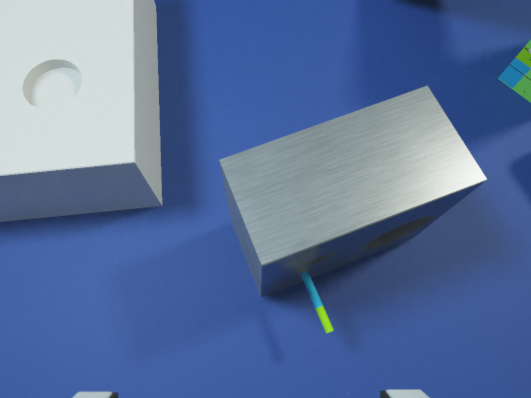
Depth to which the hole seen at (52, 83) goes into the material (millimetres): 7
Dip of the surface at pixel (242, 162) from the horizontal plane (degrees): 0
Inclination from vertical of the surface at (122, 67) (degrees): 90
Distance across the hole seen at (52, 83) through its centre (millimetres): 32
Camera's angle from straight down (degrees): 22
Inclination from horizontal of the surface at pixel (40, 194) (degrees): 90
